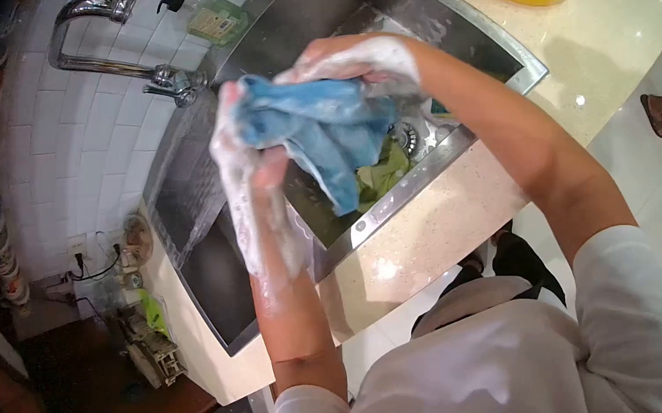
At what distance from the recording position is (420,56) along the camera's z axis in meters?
0.199

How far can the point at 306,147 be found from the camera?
297mm

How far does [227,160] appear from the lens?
244 mm

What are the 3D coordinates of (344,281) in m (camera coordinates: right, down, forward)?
(0.018, 0.105, 0.374)

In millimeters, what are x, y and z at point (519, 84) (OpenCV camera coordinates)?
(211, -148, 238)

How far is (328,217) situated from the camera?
0.531m

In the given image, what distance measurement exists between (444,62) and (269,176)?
0.636 ft

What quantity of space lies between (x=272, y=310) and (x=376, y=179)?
29.9cm

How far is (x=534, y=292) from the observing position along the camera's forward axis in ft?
0.950

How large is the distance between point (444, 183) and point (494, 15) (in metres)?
0.243

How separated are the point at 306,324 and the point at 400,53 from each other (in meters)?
0.287

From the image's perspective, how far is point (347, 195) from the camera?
0.358 m

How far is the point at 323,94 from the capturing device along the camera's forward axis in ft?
0.820

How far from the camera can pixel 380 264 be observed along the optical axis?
34.7cm

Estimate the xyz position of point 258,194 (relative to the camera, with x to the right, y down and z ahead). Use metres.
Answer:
(-0.072, -0.013, 0.265)

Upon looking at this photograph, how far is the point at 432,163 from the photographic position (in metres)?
0.302
